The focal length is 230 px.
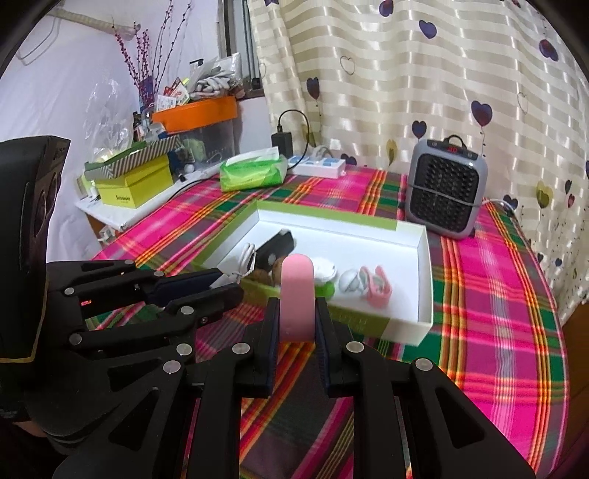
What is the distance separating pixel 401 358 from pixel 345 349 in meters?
0.13

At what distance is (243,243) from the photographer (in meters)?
0.30

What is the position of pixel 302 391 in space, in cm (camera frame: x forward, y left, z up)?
(15.1, -0.7, -11.2)

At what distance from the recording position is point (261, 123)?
65.4 centimetres

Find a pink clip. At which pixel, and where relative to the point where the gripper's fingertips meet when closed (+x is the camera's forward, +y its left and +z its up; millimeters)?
(377, 287), offset (76, -80, -3)

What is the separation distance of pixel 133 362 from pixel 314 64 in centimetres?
62.6

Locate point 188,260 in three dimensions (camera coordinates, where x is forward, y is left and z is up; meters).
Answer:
(0.287, 0.143, -0.018)

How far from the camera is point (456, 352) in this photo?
153mm

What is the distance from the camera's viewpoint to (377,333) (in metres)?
0.17

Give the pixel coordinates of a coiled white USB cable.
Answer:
(247,260)

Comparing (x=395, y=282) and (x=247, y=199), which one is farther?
(x=247, y=199)

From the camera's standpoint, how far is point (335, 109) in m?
0.48

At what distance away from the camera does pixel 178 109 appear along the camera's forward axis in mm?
499

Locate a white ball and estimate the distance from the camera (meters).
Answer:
(350, 282), 0.210 meters

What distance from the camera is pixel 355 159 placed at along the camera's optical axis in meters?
0.54

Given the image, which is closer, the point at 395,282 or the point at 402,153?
the point at 395,282

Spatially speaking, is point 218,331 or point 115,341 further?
point 218,331

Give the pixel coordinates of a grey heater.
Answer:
[444, 192]

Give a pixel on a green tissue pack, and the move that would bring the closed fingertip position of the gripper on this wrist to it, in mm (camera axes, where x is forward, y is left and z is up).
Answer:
[254,171], offset (315, 80, 191)

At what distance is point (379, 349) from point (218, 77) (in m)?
0.74

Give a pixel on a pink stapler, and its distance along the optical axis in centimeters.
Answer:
(296,299), 11.1 centimeters

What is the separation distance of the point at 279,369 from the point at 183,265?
193mm

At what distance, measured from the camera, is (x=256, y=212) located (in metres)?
0.34
